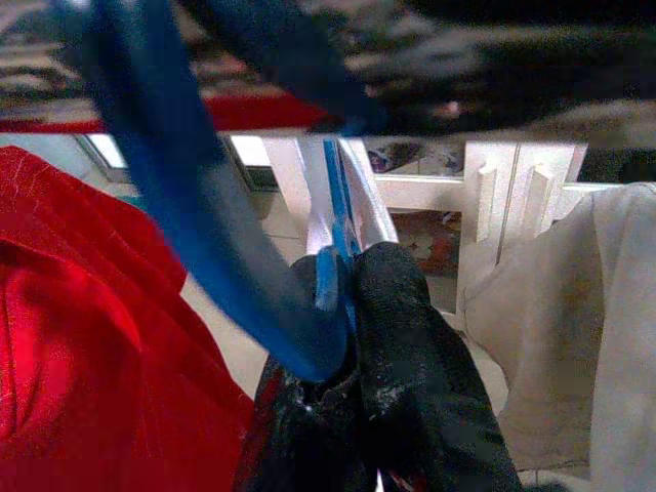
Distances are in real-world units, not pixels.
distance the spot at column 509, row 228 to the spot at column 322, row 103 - 57.7 centimeters
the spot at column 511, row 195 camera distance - 54.1 centimeters
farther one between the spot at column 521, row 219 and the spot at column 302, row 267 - the spot at column 521, row 219
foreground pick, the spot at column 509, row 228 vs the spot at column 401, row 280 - the spot at column 401, row 280
